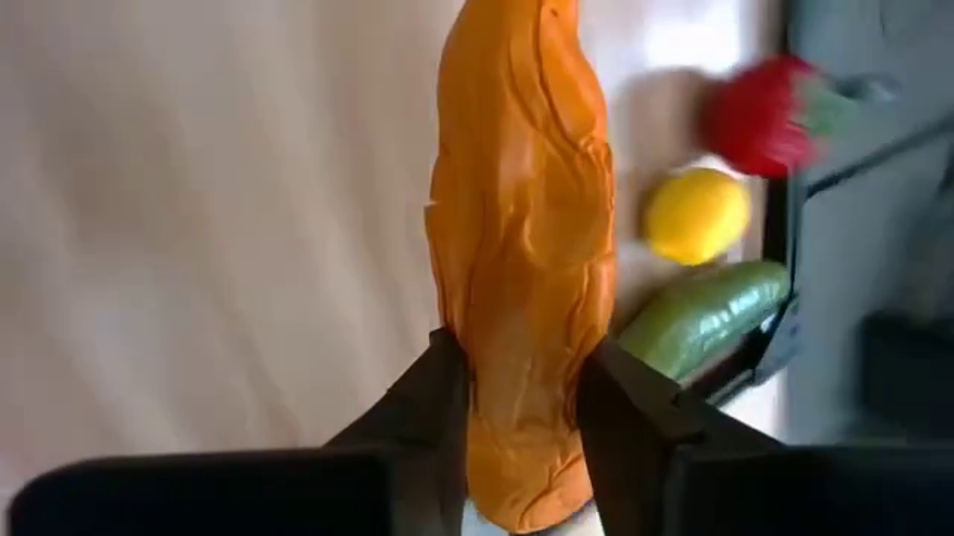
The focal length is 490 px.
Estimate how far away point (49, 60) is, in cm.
15.1
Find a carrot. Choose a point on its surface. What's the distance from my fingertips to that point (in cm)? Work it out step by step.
Where the fingertips would meet: at (532, 353), depth: about 10.9 cm
Carrot: at (525, 237), depth: about 8.6 cm
Forward = object depth - fingertip depth = 8.6 - 10.9 = -2.3 cm
Right of the fingertips: about -0.3 cm
Down from the fingertips: about -2.4 cm
Total distance = sqrt(forward^2 + right^2 + down^2) = sqrt((-2.3)^2 + (-0.3)^2 + (-2.4)^2) = 3.3 cm
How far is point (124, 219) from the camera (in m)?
0.169
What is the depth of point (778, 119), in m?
0.270
